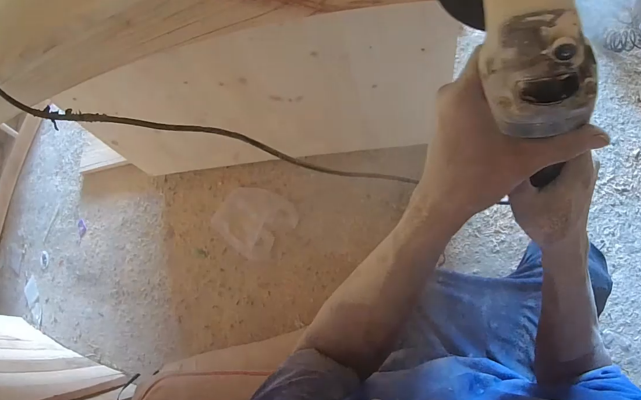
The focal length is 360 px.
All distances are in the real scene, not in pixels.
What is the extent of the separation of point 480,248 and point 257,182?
0.688 metres

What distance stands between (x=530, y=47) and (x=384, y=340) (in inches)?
11.16

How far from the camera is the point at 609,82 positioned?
0.858m

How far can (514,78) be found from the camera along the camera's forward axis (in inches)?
6.68

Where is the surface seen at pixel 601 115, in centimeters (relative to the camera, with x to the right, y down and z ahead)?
(86.7, -25.5, 83.9)

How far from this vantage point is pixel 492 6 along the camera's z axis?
15.8cm

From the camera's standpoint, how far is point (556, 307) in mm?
298

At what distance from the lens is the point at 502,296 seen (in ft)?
1.858

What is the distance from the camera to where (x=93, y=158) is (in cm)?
128.1

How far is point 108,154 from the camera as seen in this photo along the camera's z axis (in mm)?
1240

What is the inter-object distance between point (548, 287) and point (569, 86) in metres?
0.231

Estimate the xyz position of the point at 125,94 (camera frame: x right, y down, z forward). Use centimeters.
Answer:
(-46.1, -22.1, 70.9)

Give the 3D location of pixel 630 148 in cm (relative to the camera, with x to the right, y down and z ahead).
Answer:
(93.5, -14.0, 77.9)

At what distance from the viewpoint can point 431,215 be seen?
10.07 inches

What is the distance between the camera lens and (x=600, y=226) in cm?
76.9
